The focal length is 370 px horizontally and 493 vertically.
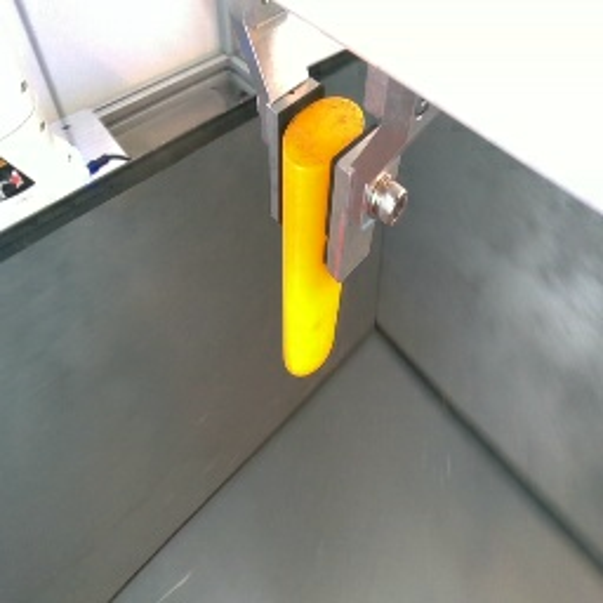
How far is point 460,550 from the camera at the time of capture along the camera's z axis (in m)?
0.321

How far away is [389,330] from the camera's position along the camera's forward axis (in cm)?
41.8

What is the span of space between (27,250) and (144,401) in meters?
0.119

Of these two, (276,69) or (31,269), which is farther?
(31,269)

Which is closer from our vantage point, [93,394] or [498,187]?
[93,394]

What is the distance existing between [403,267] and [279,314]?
0.152 m

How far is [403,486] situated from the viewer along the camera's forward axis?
0.347 m

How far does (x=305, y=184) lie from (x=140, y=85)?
77.4 centimetres

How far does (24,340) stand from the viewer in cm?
25.9

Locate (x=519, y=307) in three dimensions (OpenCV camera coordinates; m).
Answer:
(0.217, 0.002, 0.353)

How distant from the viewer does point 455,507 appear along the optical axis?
13.30 inches

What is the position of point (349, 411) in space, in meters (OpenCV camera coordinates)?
(0.057, 0.083, 0.383)

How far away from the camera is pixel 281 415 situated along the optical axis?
0.369 meters

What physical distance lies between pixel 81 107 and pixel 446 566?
0.837 metres

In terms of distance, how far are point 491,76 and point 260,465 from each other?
1.083 ft

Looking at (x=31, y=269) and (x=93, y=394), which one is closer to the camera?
(x=31, y=269)

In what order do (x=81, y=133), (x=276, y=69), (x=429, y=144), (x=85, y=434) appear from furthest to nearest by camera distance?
1. (x=81, y=133)
2. (x=429, y=144)
3. (x=85, y=434)
4. (x=276, y=69)

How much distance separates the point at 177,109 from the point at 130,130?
0.104 m

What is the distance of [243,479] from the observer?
34.8 centimetres

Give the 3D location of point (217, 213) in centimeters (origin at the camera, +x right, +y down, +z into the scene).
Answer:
(-6.8, -6.1, 32.9)

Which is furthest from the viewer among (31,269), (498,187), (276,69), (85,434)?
(498,187)

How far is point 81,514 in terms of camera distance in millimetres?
281

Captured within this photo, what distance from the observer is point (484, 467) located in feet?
1.168
